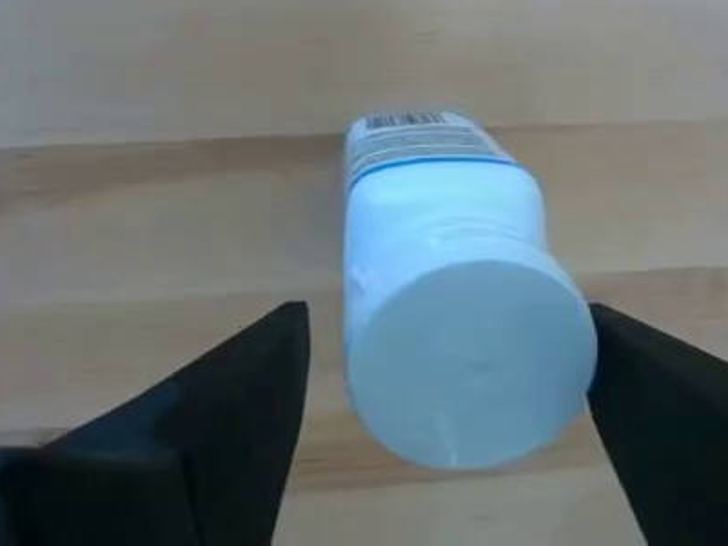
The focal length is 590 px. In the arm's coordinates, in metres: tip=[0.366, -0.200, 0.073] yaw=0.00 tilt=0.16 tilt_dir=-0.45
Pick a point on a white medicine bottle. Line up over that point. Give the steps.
White medicine bottle: at (445, 285)
Going straight down, the gripper lands at: (446, 327)
Offset right in the image ≈ -0.005 m
Offset up in the image ≈ 0.021 m
Image right, in the arm's axes = (cos(yaw), sin(yaw)) = (cos(0.00), sin(0.00)) = (1.000, 0.000)
Image up, in the arm's axes = (-sin(yaw), cos(yaw)) = (0.000, 1.000)
Move = offset right * image right + offset up * image up = -0.005 * (1.000, 0.000) + 0.021 * (0.000, 1.000) = (-0.005, 0.021) m
Target = tip + move = (0.366, -0.200) + (-0.005, 0.021) = (0.361, -0.179) m
Length of the move = sqrt((-0.005)^2 + 0.021^2) = 0.022 m
Lined up to begin with (within 0.02 m)? 0.022 >= 0.02, so no
